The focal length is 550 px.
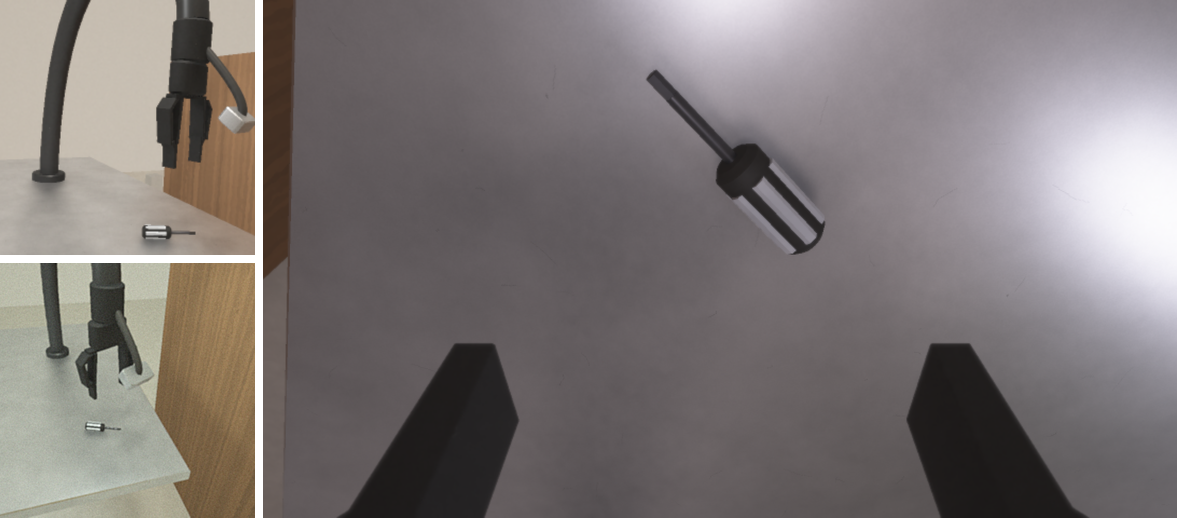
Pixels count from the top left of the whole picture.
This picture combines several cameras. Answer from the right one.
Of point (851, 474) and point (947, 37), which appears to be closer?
point (947, 37)

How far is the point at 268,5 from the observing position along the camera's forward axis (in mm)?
719

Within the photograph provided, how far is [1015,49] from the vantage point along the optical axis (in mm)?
194

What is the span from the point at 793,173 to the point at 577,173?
8.7cm

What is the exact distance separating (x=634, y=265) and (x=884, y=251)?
11.4 cm

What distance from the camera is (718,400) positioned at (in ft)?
1.001

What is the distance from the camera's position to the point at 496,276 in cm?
25.2

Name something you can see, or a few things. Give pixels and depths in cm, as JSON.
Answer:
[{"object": "screwdriver", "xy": [754, 183], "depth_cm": 20.0}]

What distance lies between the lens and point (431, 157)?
21.7cm

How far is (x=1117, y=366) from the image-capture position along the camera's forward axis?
0.958 ft

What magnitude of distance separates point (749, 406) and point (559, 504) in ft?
0.526

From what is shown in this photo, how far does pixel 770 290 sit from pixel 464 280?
14.3 centimetres

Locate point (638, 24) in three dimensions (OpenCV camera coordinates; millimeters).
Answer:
(-28, -81, 188)

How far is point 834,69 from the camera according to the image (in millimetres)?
198

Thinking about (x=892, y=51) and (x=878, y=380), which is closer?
(x=892, y=51)

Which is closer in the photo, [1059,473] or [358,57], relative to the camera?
[358,57]

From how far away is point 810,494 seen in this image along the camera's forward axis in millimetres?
363

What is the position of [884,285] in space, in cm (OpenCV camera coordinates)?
(7.8, 1.2, 25.7)
